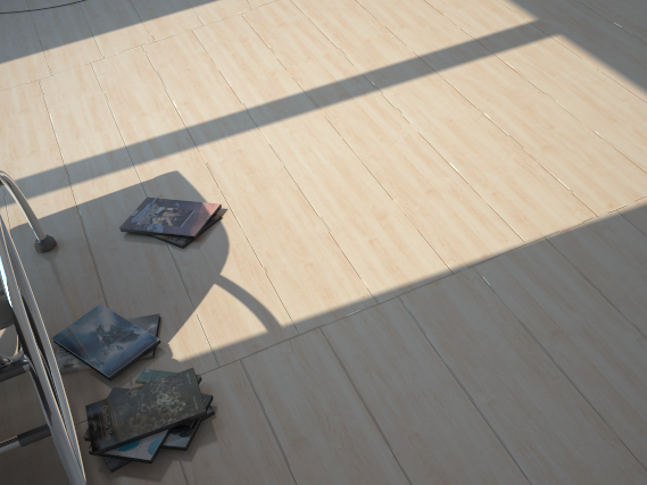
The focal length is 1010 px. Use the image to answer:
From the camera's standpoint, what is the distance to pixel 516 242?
3.08 metres

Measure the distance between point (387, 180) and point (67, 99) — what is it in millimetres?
1746

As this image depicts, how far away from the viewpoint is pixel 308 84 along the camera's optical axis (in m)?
4.19

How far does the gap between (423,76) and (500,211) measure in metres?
1.02

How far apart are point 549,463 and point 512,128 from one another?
155cm

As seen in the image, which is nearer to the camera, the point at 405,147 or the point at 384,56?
the point at 405,147

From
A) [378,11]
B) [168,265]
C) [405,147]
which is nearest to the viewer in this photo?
[168,265]

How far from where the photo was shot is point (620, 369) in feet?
8.46

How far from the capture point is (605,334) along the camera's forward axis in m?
2.69

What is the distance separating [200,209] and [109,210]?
1.27ft

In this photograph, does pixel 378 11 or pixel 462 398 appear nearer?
pixel 462 398

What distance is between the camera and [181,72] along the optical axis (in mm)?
4527

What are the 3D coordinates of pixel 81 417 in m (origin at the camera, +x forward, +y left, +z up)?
(2.85, 0.68, -0.49)

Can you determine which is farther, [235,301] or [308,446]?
[235,301]

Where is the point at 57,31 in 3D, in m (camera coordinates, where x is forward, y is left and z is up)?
(5.20, 1.35, 1.07)

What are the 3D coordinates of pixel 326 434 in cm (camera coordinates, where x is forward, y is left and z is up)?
(261, -1, -50)

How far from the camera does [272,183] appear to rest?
143 inches

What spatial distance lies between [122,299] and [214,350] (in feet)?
1.50

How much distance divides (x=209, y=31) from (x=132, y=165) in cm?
114

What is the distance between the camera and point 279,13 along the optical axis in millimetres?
4839

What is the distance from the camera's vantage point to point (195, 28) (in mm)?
4880

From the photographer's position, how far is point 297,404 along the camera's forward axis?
272cm

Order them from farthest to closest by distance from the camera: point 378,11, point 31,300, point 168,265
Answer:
point 378,11 → point 168,265 → point 31,300
